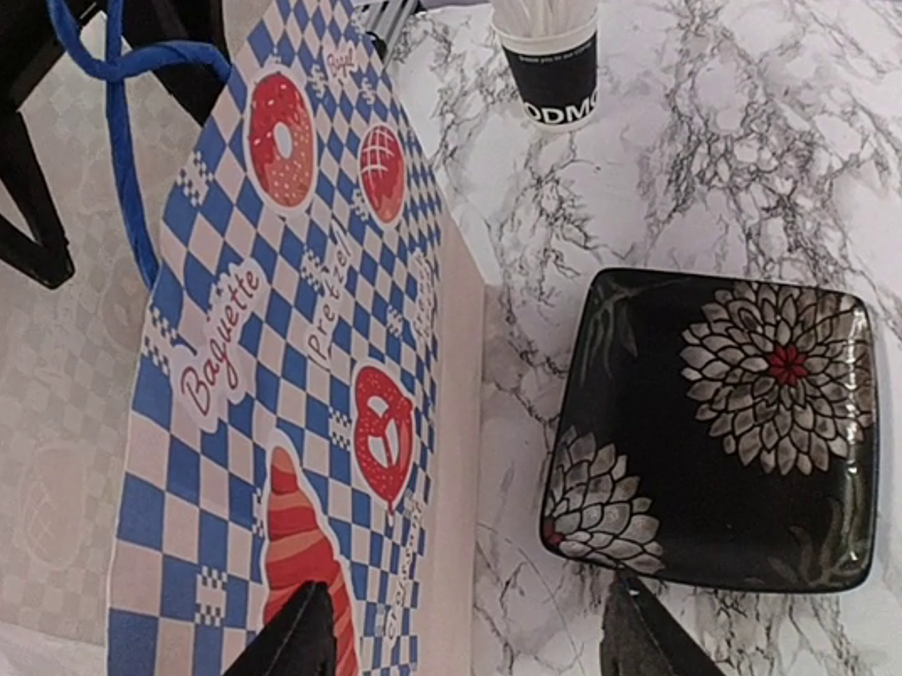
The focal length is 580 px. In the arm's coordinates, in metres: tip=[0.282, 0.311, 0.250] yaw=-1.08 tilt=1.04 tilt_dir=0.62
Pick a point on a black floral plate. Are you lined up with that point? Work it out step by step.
Black floral plate: at (714, 458)
Where the gripper would land if lowered straight down: (556, 634)
Offset right in the picture ≈ 0.101 m
Offset up in the picture ≈ 0.091 m
Picture right, in the arm's axes = (cos(yaw), sin(yaw)) = (cos(-1.08), sin(-1.08)) = (0.471, -0.882)
Picture up, in the arm's axes = (-sin(yaw), cos(yaw)) = (0.882, 0.471)
Move = offset right * picture right + offset up * picture up = 0.101 * (0.471, -0.882) + 0.091 * (0.882, 0.471) = (0.128, -0.046) m
Target = tip + move = (0.282, 0.311) + (0.128, -0.046) = (0.410, 0.265) m
Length of the move = sqrt(0.128^2 + (-0.046)^2) = 0.136 m
Lined up (within 0.02 m)? 0.136 >= 0.02, so no
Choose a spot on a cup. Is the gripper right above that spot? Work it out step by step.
Cup: at (552, 68)
Where the gripper would land if lowered straight down: (556, 634)
Offset right in the picture ≈ 0.040 m
Offset up in the picture ≈ 0.387 m
Picture right, in the arm's axes = (cos(yaw), sin(yaw)) = (cos(-1.08), sin(-1.08)) = (0.471, -0.882)
Picture up, in the arm's axes = (-sin(yaw), cos(yaw)) = (0.882, 0.471)
Move = offset right * picture right + offset up * picture up = 0.040 * (0.471, -0.882) + 0.387 * (0.882, 0.471) = (0.360, 0.147) m
Target = tip + move = (0.282, 0.311) + (0.360, 0.147) = (0.642, 0.458) m
Length of the move = sqrt(0.360^2 + 0.147^2) = 0.389 m
Lined up (within 0.02 m)? 0.389 >= 0.02, so no
